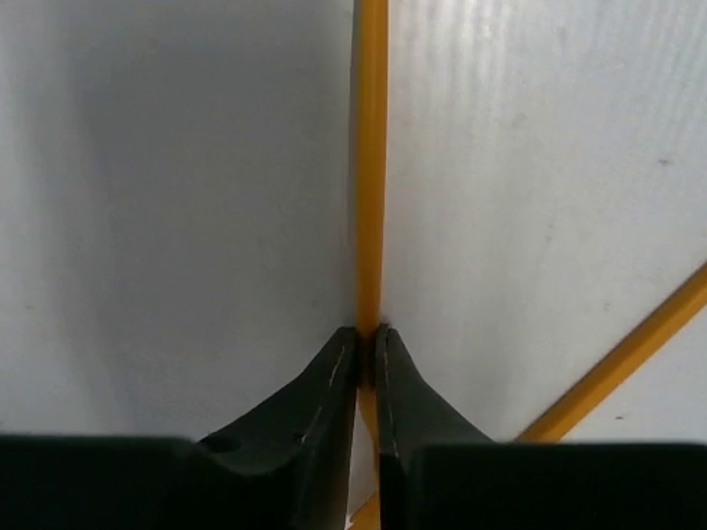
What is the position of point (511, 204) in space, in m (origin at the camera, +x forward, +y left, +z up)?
(0.132, -0.037, 0.014)

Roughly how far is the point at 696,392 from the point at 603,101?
9.9 cm

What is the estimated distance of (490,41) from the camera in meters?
0.115

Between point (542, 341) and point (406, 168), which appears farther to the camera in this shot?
point (542, 341)

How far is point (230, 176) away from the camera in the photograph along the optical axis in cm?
12.8

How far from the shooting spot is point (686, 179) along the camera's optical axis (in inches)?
5.13

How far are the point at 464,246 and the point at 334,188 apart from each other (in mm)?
35

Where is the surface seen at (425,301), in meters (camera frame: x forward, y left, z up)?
(0.145, -0.019, -0.009)

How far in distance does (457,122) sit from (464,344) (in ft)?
0.200

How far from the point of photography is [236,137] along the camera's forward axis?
12.3 cm

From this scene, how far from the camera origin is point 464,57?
116mm

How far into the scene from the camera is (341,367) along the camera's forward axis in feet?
0.370

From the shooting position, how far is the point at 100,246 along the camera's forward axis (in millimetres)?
135

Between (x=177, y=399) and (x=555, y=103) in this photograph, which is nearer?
(x=555, y=103)

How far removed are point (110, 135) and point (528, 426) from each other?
0.137 m

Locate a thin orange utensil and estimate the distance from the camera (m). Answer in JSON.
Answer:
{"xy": [369, 139], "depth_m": 0.124}

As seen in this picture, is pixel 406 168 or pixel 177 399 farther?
pixel 177 399

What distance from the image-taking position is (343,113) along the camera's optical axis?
12.1 centimetres
